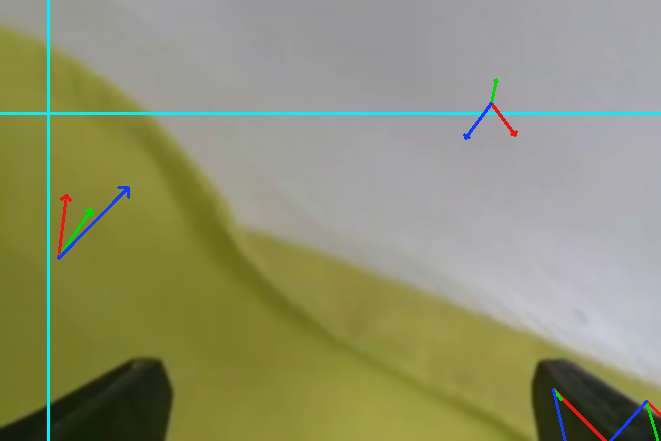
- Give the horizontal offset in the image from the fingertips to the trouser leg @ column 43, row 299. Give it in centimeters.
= 10.7 left
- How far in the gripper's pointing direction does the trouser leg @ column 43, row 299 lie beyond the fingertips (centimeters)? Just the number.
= 7.8
